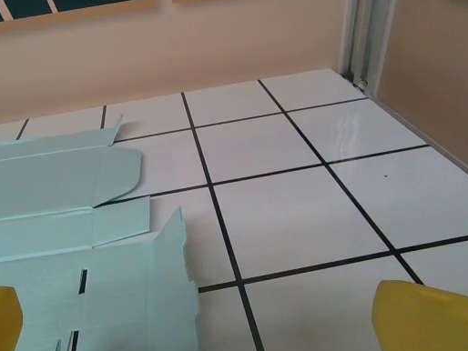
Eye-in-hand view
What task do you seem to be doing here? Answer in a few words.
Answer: Possibly folding or handling flattened cardboard.
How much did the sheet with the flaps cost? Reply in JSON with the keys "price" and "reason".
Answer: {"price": null, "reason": "The price can't be told from the photo."}
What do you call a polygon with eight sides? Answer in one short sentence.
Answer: A polygon with eight sides is called an octagon.
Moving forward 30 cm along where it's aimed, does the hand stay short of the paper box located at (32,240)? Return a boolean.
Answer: False
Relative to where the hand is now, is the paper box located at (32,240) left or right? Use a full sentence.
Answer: The paper box located at (32,240) is positioned to the gripper's left.
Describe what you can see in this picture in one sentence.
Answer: A flattened, pale blue-green piece of cardboard with cut flaps and slots lies on white tiles with dark grout lines, next to a beige wall, with yellow gripper fingertips at the lower corners.
